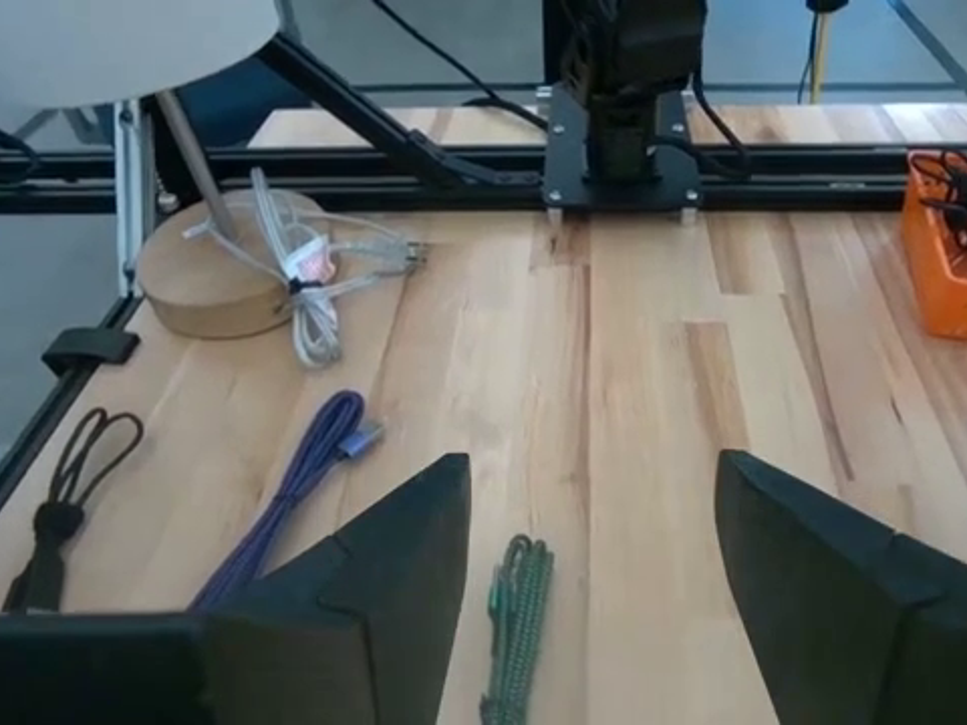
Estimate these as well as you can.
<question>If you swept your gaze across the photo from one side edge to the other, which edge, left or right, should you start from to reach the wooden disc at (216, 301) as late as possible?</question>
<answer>Right.</answer>
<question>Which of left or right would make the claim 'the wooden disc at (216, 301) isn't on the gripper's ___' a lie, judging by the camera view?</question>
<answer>Left.</answer>
